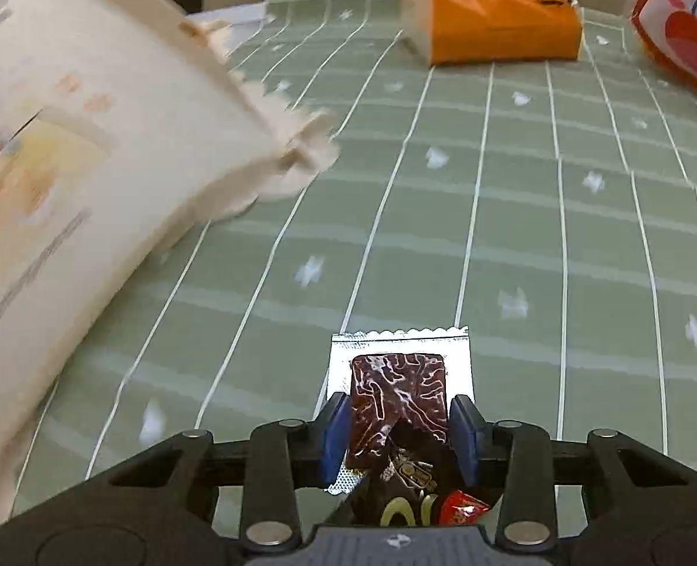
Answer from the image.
> Depth of the spot at pixel column 448, row 156 from the viewer?
About 26.2 centimeters from the camera.
> Depth of the spot at pixel column 163, row 202 from the viewer?
About 22.4 centimeters from the camera.
> Depth of the spot at pixel column 398, row 151 from the viewer?
About 27.1 centimeters from the camera.
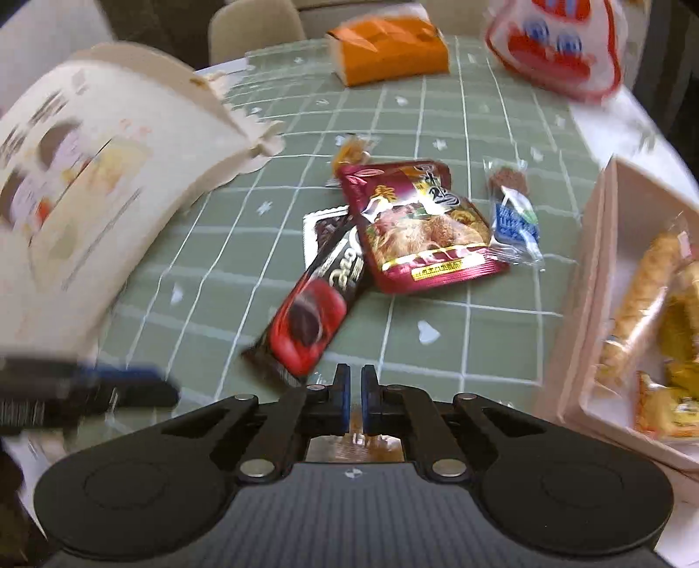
> Depth of the spot at pixel column 314, row 229 from the viewer?
About 25.4 centimeters from the camera.
> Depth of the spot at pixel column 475, row 201 from the viewer?
About 24.5 centimeters from the camera.
> Depth of the spot at pixel column 522, row 243 from the viewer?
About 21.3 centimeters from the camera.
